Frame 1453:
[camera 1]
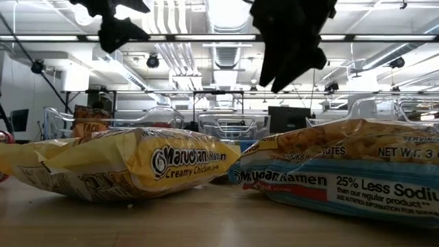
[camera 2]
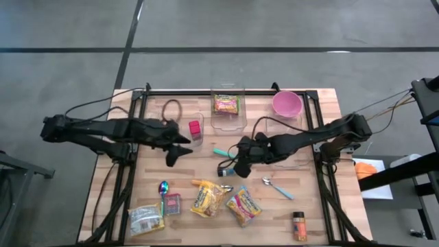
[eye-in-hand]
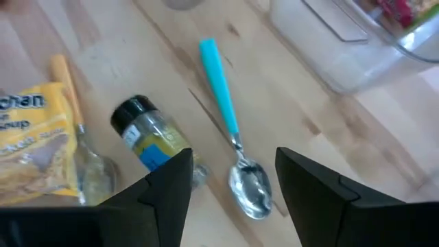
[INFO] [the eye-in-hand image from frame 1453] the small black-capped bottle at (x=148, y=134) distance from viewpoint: 19.7 cm
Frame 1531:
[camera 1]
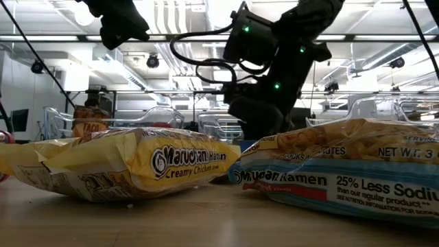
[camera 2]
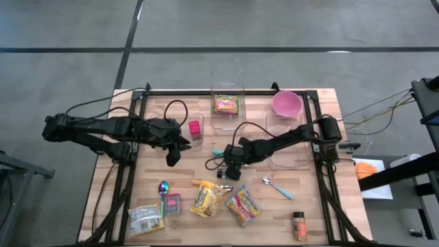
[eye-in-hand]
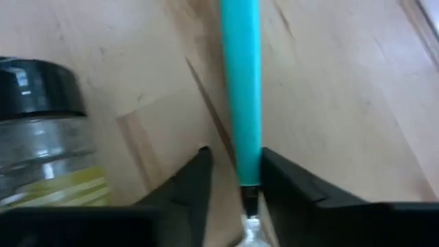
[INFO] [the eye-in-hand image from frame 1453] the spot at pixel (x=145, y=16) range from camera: 27.2 cm
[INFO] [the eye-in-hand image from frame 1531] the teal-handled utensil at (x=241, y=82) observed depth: 9.4 cm
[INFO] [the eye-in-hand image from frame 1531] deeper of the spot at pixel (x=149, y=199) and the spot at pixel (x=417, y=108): The spot at pixel (x=417, y=108)
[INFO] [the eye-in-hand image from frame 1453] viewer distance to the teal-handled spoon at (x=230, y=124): 23.2 cm
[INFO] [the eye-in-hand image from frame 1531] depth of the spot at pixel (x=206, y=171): 8.6 cm
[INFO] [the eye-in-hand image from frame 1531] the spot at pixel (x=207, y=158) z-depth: 9.4 cm
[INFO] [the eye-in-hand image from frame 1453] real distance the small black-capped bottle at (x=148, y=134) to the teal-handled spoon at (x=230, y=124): 8.2 cm
